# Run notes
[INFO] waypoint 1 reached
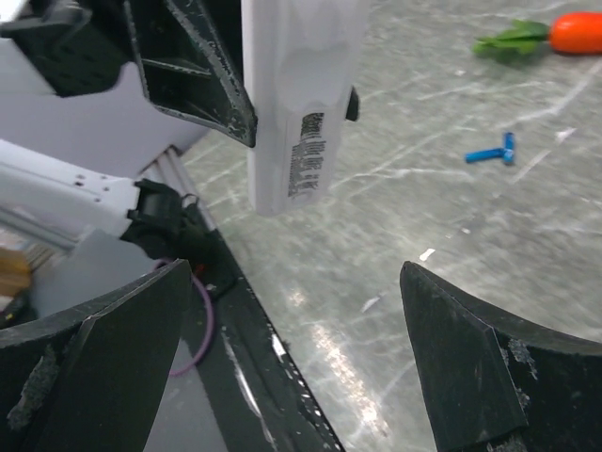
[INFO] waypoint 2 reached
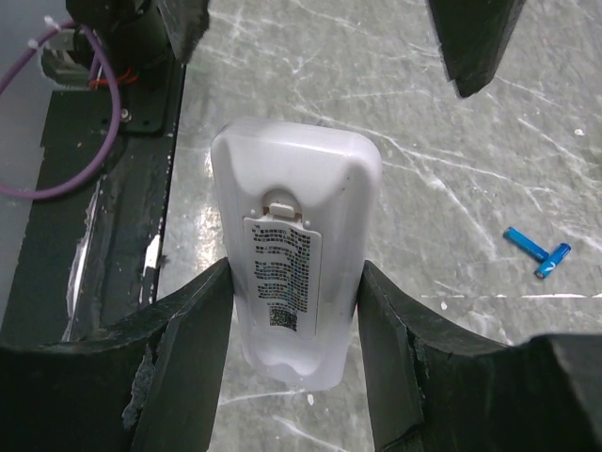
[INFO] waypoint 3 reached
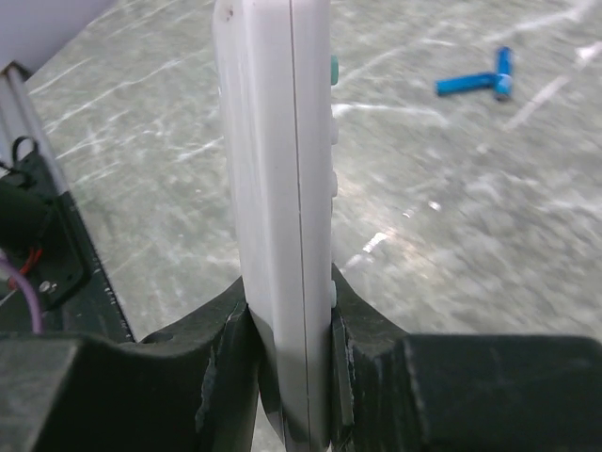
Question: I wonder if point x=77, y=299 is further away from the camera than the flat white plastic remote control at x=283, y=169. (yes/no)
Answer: yes

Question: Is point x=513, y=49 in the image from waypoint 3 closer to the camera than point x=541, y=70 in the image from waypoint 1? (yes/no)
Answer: yes

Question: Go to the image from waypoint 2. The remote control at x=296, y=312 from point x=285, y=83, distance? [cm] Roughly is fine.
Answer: approximately 33 centimeters

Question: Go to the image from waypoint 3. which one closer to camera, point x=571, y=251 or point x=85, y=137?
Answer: point x=571, y=251

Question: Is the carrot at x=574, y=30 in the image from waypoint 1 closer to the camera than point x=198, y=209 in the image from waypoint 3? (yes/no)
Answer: no

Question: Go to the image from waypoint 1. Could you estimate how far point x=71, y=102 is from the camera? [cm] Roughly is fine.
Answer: approximately 63 centimeters

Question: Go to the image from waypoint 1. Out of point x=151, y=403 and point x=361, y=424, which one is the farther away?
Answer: point x=361, y=424

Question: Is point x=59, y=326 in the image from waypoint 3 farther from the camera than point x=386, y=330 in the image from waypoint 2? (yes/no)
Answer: yes

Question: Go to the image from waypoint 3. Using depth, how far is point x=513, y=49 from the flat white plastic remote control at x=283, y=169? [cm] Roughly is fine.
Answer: approximately 31 centimeters

